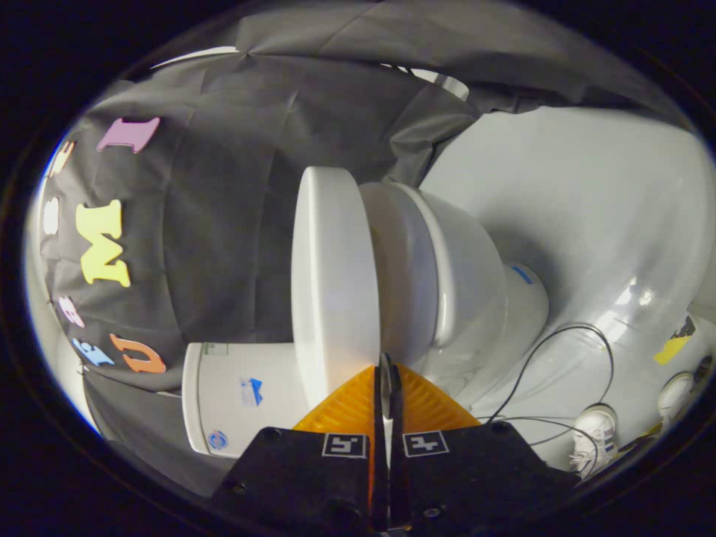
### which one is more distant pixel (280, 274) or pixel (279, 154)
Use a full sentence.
Seen from the camera, of pixel (280, 274) and pixel (279, 154) the further one is pixel (280, 274).

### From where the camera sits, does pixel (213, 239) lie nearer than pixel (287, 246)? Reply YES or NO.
YES

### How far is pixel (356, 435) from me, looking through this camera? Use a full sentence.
The distance from the camera to pixel (356, 435) is 0.07 m.

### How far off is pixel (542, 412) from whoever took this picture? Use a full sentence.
Along the camera's viewing axis, pixel (542, 412) is 0.23 m out.

